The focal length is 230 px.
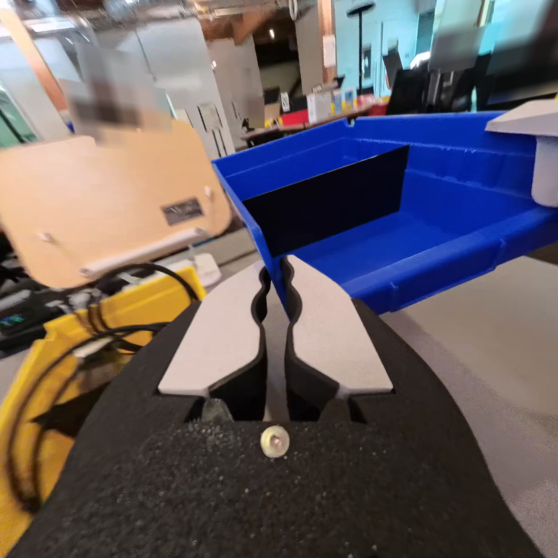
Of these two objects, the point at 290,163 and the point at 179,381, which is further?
the point at 290,163

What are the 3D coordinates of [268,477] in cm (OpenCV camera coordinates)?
(-0.2, 3.7, 4.4)

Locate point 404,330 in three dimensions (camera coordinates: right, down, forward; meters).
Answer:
(0.175, 0.072, 0.327)

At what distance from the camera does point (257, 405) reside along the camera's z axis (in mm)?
276

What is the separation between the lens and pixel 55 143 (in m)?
0.39

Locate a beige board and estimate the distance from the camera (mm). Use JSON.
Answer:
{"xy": [90, 196], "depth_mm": 403}

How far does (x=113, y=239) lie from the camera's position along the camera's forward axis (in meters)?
0.41

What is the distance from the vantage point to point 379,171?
0.25 m

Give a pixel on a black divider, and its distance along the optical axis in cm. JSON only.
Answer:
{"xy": [326, 202], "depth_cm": 25.0}

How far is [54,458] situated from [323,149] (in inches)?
19.40

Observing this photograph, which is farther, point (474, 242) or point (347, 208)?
point (347, 208)

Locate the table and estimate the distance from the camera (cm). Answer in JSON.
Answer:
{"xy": [452, 362], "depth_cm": 27.7}

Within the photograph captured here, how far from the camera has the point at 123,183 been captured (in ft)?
1.37

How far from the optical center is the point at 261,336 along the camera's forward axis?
7.8cm

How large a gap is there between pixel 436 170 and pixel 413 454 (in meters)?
0.26

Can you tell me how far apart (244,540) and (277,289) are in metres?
0.11

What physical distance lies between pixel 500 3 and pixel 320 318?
19.761 ft

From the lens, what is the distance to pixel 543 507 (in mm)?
177

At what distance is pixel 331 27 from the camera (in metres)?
4.54

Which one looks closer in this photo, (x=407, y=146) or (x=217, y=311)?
(x=217, y=311)

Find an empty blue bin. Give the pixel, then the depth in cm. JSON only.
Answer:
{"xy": [423, 241], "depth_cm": 22.9}

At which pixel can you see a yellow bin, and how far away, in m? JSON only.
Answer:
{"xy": [151, 301], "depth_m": 0.377}
